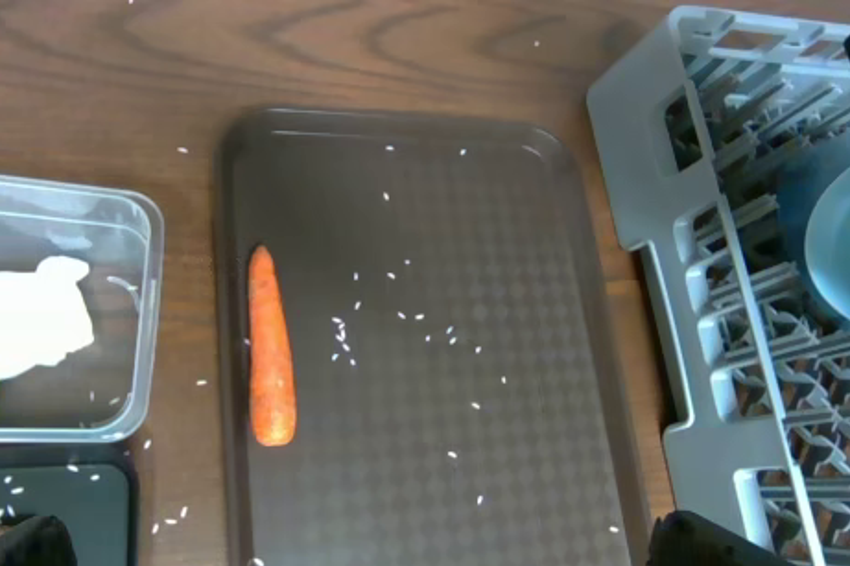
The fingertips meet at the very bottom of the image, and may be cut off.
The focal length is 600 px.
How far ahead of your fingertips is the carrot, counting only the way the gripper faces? 10.1 in
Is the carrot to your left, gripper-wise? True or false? true
